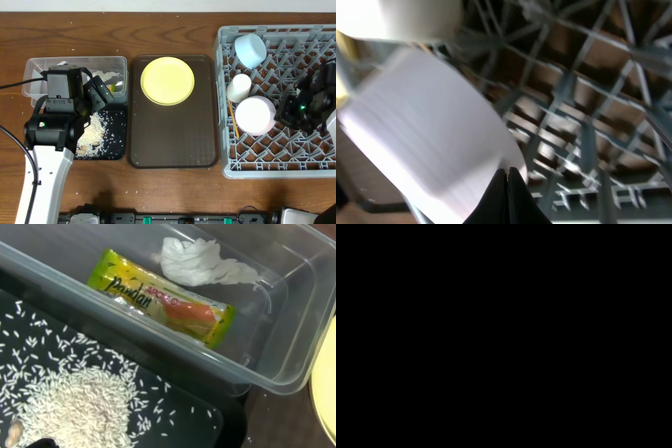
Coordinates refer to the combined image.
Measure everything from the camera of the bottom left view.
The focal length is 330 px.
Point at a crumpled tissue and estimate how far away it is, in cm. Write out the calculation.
Position in the image: (200, 262)
Endpoints: (159, 261), (246, 264)
Size in the image = sqrt((246 - 159)^2 + (264 - 261)^2) = 87 px
Physical size: about 8.5 cm
Distance from the camera = focal length * physical size / size in the image = 330 * 8.5 / 87 = 32.2 cm
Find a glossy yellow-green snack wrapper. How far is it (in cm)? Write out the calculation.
Position in the image: (162, 299)
Endpoints: (96, 265), (226, 330)
Size in the image = sqrt((226 - 96)^2 + (330 - 265)^2) = 145 px
Physical size: about 13.3 cm
Distance from the camera = focal length * physical size / size in the image = 330 * 13.3 / 145 = 30.3 cm
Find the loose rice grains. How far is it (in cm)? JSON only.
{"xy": [74, 413], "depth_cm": 28.5}
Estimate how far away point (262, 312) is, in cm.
34.2
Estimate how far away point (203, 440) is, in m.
0.309
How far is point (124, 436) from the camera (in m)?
0.292
